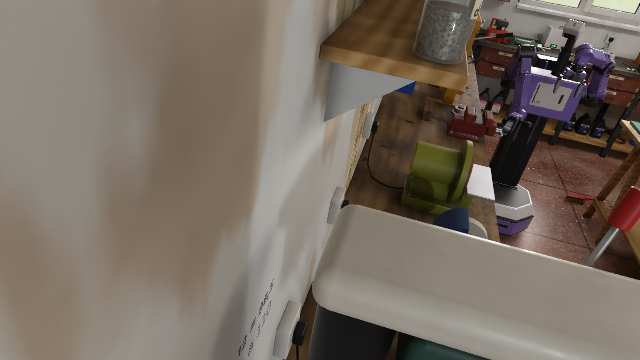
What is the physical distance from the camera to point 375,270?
0.47 metres

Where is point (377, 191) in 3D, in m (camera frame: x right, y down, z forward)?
(0.232, 0.046, 1.764)

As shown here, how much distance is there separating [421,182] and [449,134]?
72.8 cm

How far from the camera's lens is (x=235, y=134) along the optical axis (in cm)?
36.2

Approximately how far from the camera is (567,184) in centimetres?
389.3

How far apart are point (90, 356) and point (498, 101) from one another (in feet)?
15.74

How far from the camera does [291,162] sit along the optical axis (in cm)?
60.4

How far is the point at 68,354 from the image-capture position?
0.705 ft

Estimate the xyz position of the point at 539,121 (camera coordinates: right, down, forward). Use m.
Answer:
(1.460, -0.389, 2.904)

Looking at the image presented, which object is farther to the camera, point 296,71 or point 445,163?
point 445,163

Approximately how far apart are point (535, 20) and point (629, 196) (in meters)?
4.67

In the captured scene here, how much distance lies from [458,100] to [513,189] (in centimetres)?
89.2

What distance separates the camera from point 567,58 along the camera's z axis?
100.37 inches

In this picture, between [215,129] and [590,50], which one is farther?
[590,50]

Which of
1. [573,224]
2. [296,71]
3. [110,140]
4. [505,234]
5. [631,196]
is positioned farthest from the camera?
[573,224]

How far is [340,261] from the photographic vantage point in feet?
1.56

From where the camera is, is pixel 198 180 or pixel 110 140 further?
pixel 198 180

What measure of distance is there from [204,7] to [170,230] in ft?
0.47

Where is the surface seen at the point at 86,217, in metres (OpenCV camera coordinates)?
(-0.108, 0.017, 0.201)

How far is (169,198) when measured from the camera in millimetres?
277

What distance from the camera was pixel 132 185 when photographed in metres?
0.23

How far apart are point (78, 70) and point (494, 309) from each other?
0.43m

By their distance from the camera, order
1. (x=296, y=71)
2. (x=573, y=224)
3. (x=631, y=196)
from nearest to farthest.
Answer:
1. (x=296, y=71)
2. (x=631, y=196)
3. (x=573, y=224)
